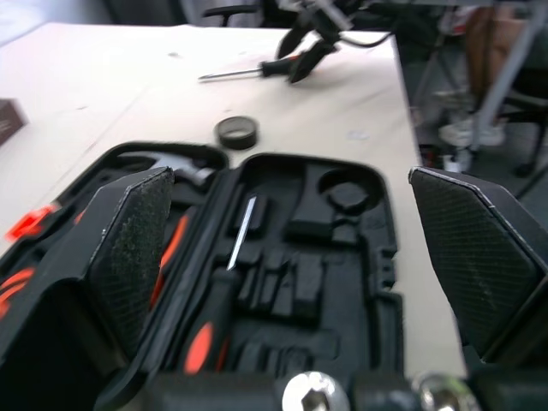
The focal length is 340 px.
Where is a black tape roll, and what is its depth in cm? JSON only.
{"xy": [236, 133], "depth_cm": 39.2}
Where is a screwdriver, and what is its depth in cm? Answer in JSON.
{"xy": [204, 350], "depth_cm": 20.5}
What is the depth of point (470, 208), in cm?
7.2
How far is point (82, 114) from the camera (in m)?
0.476
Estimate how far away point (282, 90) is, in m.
0.497
